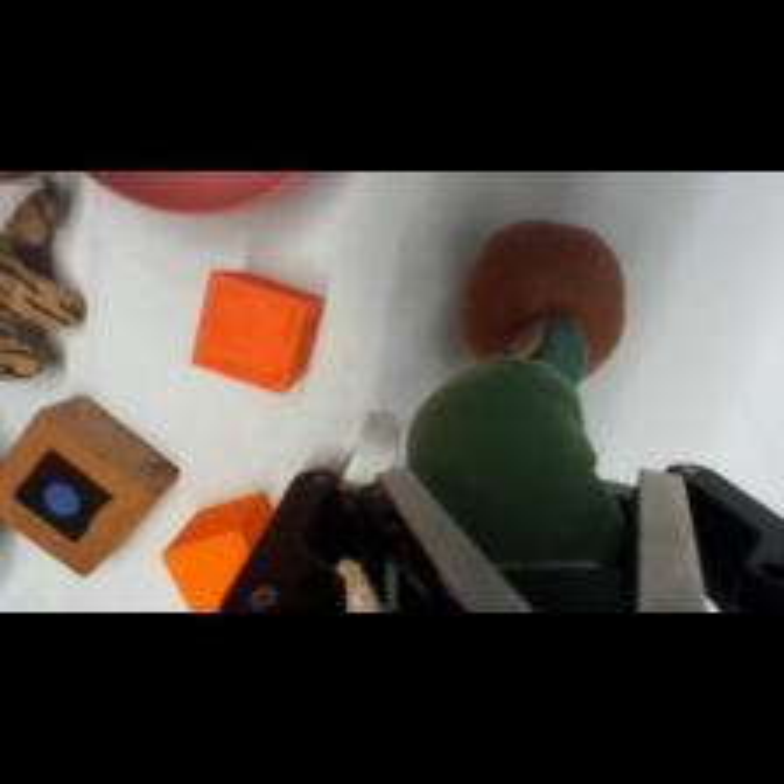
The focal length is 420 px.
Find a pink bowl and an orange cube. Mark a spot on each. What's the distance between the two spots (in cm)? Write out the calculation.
Pink bowl: pixel (169, 190), depth ≈ 22.9 cm
Orange cube: pixel (257, 330), depth ≈ 23.6 cm
Offset in the image plane ≈ 8.8 cm
Depth offset = 23.6 - 22.9 = 0.7 cm
Straight-line distance = √(offset in the image plane² + depth offset²) = √(8.8² + 0.7²) = 8.8 cm
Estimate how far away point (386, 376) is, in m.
0.293
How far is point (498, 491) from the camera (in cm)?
11.2
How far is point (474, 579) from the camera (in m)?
0.076
